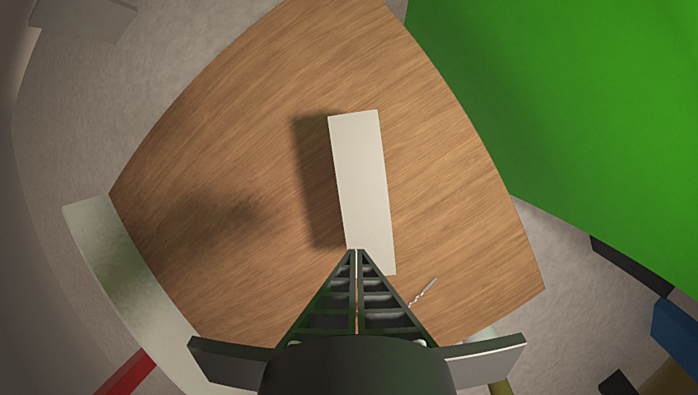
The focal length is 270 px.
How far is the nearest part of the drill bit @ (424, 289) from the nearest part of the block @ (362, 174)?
around 13.2 centimetres
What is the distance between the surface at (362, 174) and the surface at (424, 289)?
around 31.1 centimetres
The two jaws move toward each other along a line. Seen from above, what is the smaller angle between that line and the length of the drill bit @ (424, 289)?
around 52°
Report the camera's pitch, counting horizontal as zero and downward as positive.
around 76°
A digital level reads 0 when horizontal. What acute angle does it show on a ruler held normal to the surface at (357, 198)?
around 90°
